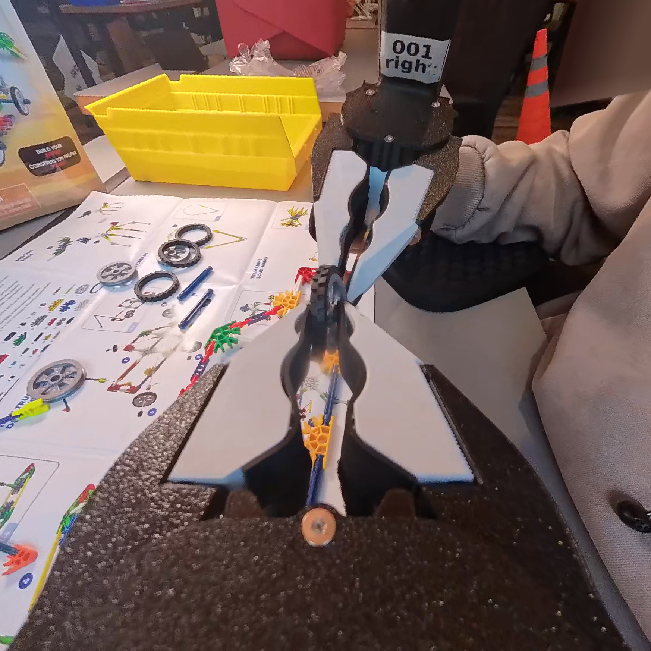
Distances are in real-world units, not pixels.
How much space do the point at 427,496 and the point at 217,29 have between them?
15.488 ft

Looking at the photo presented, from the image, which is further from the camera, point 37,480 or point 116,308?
point 116,308

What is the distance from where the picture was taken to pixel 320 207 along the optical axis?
0.589 feet

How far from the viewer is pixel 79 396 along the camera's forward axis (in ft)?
0.791

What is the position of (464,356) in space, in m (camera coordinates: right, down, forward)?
(0.122, 0.028, 0.262)

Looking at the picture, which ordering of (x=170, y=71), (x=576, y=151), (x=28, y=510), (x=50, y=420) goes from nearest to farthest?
1. (x=28, y=510)
2. (x=50, y=420)
3. (x=576, y=151)
4. (x=170, y=71)

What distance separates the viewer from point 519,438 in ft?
0.698

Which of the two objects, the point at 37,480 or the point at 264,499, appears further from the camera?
the point at 37,480

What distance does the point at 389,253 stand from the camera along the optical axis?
170 mm

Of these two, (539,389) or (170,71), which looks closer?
(539,389)

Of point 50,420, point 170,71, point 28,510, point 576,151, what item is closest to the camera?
point 28,510

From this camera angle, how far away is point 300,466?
197 mm

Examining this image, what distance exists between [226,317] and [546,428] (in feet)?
0.927

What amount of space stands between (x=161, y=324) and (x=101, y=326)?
57 mm

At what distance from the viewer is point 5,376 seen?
256 millimetres

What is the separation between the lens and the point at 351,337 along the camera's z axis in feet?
0.357

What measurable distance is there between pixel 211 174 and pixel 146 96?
20.5cm

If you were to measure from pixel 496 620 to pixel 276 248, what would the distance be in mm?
369

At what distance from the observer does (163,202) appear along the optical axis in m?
0.454

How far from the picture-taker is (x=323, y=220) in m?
0.176

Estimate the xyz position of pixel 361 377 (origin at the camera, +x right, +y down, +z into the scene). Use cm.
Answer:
(1.1, 1.7, 9.3)

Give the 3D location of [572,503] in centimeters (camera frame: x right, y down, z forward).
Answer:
(15.7, 11.3, 18.5)

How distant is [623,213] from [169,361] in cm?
41.0
